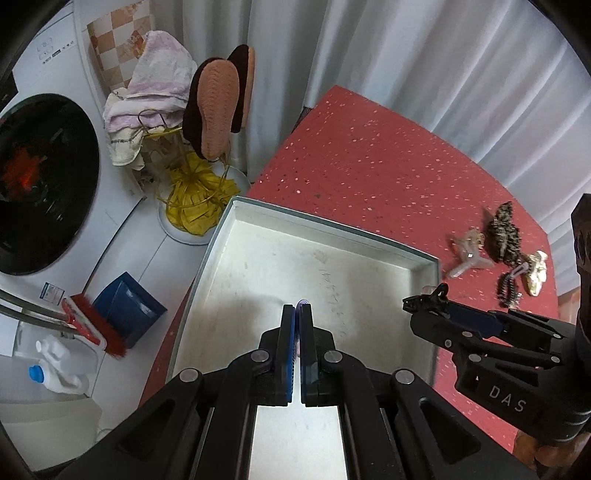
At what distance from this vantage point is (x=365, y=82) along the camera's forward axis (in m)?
0.386

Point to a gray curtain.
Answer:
[425,48]

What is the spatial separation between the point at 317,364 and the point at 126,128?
52.0 centimetres

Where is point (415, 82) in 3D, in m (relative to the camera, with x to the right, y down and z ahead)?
(0.288, -0.416, 0.385)

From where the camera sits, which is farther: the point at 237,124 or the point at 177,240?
the point at 177,240

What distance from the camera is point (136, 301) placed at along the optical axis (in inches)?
25.61

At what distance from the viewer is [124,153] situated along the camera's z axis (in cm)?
34.7

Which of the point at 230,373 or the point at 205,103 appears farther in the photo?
the point at 205,103

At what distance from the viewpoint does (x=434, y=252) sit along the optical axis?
24.6cm

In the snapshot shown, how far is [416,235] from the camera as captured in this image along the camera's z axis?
25.1cm

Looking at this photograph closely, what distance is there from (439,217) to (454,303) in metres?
0.179

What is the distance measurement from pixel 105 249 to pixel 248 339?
905mm

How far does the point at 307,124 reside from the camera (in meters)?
0.300

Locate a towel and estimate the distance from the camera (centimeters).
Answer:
(155, 92), 33.1 centimeters

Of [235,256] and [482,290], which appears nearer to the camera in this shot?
[235,256]

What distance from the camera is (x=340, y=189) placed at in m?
0.258

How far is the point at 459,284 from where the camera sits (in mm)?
235

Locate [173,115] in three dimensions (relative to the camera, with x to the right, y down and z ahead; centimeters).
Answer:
(-28.2, -31.2, 39.1)

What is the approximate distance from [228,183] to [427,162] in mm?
714

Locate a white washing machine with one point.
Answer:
(41,185)
